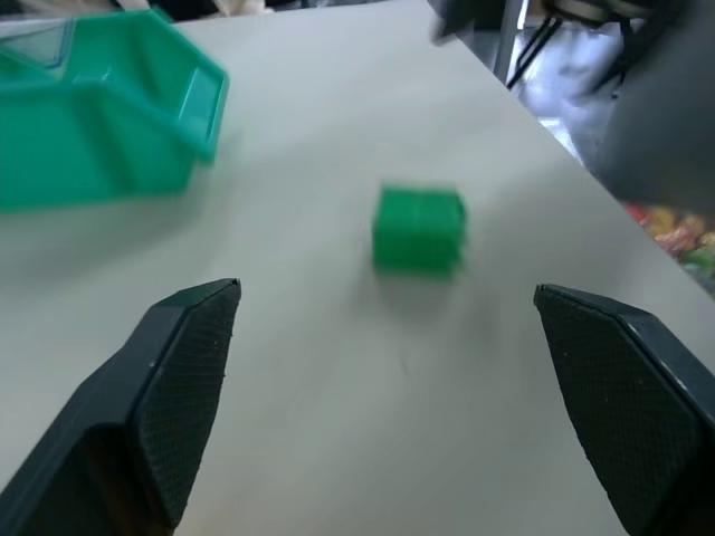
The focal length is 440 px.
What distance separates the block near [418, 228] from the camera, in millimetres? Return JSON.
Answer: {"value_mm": 195}
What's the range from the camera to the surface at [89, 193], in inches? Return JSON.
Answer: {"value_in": 11.2}
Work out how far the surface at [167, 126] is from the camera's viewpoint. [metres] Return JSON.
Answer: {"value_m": 0.266}
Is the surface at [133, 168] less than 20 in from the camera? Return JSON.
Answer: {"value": true}
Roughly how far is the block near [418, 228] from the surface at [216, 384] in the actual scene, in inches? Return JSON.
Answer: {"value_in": 5.1}
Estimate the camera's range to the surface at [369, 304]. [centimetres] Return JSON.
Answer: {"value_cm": 20.5}
